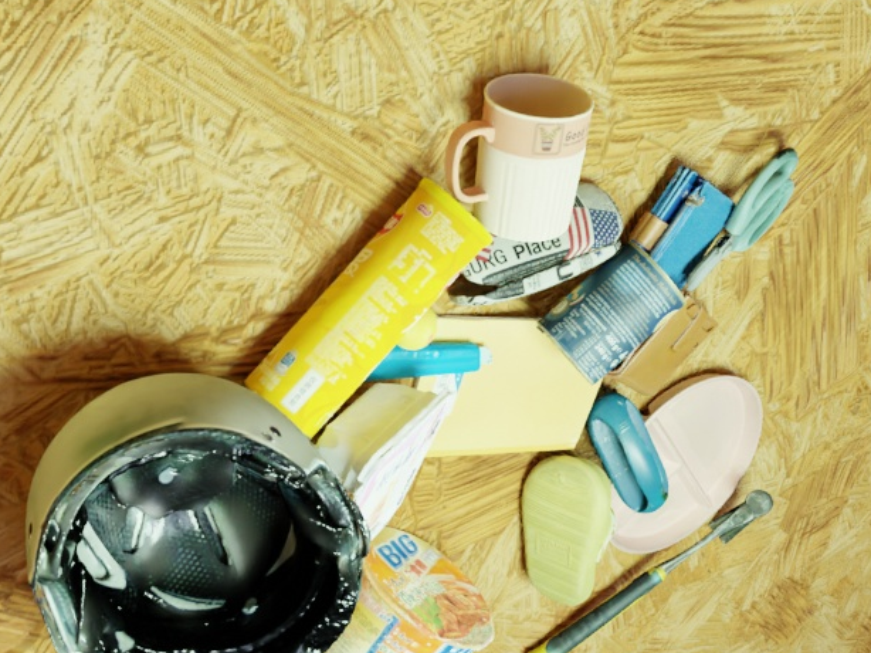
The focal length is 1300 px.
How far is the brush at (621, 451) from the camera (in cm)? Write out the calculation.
Edges: (599, 394), (657, 509)
Physical size parallel to the image plane ≈ 12.7 cm
Size in pixels = √((657 - 599)² + (509 - 394)²) = 129 px
Distance from the camera = focal length × physical size / size in pixels = 1300 × 12.7 / 129 = 128.0 cm
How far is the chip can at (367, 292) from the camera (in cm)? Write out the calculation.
Edges: (460, 203), (278, 409)
Physical size parallel to the image plane ≈ 21.0 cm
Size in pixels = √((460 - 278)² + (409 - 203)²) = 275 px
Distance from the camera = focal length × physical size / size in pixels = 1300 × 21.0 / 275 = 99.3 cm
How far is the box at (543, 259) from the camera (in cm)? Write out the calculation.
Edges: (456, 305), (613, 201)
Physical size parallel to the image plane ≈ 15.6 cm
Size in pixels = √((613 - 456)² + (305 - 201)²) = 188 px
Distance from the camera = focal length × physical size / size in pixels = 1300 × 15.6 / 188 = 107.9 cm
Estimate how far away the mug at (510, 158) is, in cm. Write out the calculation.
Edges: (518, 73), (518, 242)
Physical size parallel to the image plane ≈ 12.9 cm
Size in pixels = 242 - 73 = 169 px
Distance from the camera = focal length × physical size / size in pixels = 1300 × 12.9 / 169 = 99.2 cm
